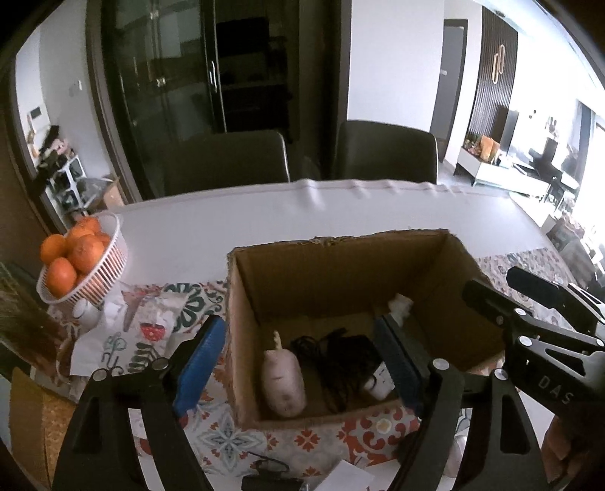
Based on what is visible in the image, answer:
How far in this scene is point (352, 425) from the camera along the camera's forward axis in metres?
0.218

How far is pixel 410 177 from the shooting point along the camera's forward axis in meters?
0.722

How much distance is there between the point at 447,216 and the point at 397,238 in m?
0.389

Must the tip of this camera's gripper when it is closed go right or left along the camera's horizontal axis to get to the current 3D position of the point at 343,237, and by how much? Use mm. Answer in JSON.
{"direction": "right", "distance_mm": 40}

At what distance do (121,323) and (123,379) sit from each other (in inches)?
9.39

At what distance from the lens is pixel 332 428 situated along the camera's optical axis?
0.713 ft

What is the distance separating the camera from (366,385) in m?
0.210

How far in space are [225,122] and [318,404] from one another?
1499 millimetres

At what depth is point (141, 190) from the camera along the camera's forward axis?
55.93 inches

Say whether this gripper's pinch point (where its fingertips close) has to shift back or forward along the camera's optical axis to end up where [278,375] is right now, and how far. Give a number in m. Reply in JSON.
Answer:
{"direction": "forward", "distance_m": 0.062}

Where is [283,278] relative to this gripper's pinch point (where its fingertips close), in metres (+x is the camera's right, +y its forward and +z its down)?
(-0.016, 0.098, -0.013)

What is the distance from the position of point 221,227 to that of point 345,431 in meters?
0.421

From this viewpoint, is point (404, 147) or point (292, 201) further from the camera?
point (404, 147)

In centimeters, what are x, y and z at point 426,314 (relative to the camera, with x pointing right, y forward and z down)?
(17.3, 27.6, 7.9)

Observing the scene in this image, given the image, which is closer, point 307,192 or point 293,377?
point 293,377

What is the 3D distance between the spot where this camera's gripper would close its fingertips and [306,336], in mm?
164

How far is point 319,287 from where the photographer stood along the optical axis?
249 mm

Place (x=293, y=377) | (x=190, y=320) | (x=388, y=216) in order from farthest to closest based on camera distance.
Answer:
(x=388, y=216)
(x=190, y=320)
(x=293, y=377)

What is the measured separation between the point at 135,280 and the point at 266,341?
0.289 m

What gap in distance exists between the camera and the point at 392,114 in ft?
3.790

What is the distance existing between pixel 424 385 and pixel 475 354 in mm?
194

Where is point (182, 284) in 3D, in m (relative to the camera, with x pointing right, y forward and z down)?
(-0.199, 0.359, 0.048)

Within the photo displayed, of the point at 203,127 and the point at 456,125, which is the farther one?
the point at 456,125

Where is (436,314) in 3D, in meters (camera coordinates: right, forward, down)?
(0.175, 0.255, 0.074)

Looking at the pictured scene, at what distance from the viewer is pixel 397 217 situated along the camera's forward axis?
0.476 metres

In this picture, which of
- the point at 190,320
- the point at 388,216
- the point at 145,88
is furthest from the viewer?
the point at 145,88

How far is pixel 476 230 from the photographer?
455 millimetres
